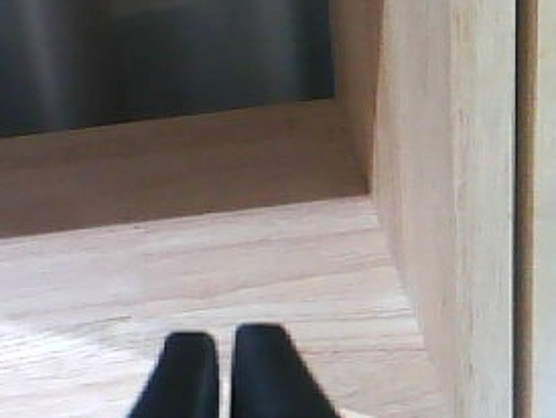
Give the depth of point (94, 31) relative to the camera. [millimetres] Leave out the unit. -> 652
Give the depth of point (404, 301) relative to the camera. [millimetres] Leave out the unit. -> 418
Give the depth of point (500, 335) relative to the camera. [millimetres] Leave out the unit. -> 326
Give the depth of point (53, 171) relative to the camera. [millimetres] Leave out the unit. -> 555
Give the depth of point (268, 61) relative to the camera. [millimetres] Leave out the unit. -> 668
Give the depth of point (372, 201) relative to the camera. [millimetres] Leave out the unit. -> 493
